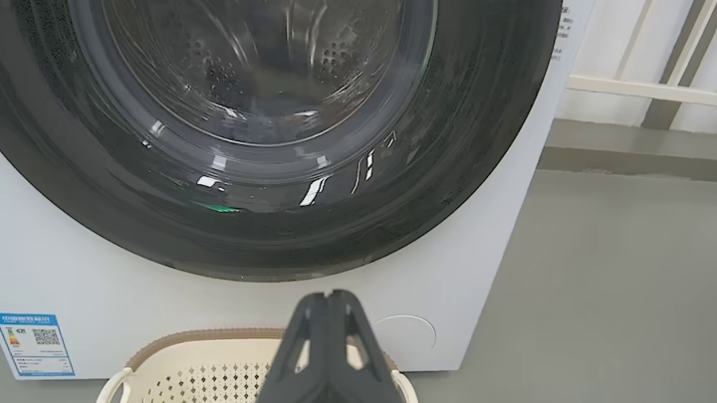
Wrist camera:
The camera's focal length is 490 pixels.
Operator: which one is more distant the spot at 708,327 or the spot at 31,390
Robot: The spot at 708,327.
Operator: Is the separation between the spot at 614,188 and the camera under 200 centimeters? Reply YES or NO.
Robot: YES.
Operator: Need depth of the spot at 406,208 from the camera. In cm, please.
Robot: 45.1 centimeters.
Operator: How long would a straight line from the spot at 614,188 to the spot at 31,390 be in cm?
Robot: 134.3 centimeters.
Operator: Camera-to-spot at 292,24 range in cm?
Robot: 41.2 centimeters.
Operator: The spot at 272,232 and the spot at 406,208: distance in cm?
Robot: 12.7 centimeters.
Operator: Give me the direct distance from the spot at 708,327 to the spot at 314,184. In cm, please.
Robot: 78.2 centimeters.
